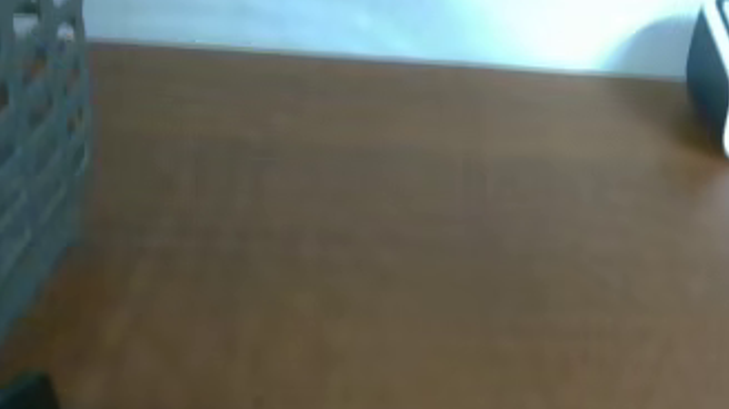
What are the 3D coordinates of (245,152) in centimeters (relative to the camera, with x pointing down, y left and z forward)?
(-3.6, 7.9, 49.3)

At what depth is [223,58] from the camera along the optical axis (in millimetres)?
615

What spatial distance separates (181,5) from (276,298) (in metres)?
0.350

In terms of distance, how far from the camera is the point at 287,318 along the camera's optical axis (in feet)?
1.197

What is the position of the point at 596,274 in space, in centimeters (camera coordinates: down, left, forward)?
(3.9, -12.9, 39.4)

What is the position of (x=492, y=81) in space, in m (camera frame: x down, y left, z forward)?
(-0.104, -0.108, 0.593)

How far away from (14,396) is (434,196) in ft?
1.230

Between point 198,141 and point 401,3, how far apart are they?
215 mm

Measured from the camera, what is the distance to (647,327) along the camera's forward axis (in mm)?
362

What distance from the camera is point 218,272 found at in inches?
15.45

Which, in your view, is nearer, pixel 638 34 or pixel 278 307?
pixel 278 307

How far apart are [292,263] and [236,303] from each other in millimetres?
40

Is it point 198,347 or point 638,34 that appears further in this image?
point 638,34

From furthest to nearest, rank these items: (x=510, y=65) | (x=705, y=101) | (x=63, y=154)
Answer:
(x=510, y=65), (x=705, y=101), (x=63, y=154)

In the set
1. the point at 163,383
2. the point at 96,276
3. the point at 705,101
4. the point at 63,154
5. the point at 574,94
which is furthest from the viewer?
the point at 574,94

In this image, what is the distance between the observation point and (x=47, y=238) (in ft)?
1.220

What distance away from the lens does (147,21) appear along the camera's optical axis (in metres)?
0.637

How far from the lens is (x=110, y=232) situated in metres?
0.420

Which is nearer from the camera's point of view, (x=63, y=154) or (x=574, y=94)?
(x=63, y=154)

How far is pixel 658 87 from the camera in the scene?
594mm

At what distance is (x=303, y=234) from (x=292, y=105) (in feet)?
0.524

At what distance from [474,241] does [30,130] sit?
9.23 inches

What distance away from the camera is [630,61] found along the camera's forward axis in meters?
0.605
